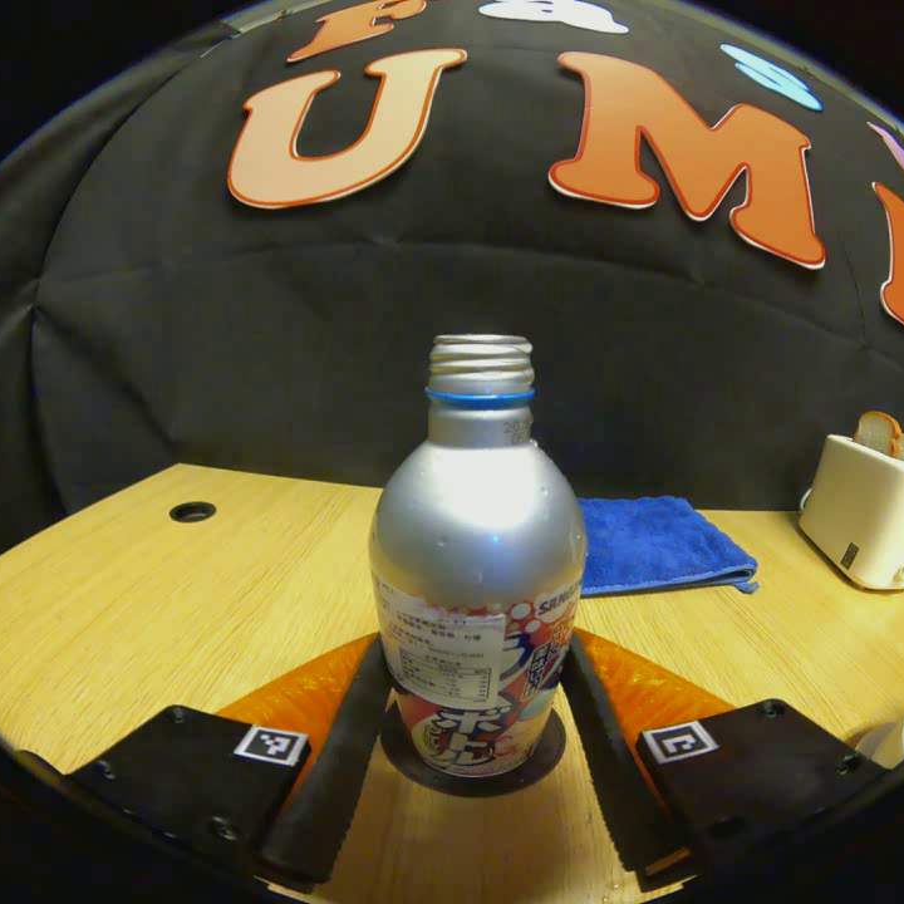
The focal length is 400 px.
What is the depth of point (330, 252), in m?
0.419
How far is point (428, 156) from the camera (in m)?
0.362
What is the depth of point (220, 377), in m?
0.488
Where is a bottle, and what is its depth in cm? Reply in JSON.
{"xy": [476, 544], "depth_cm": 8.5}
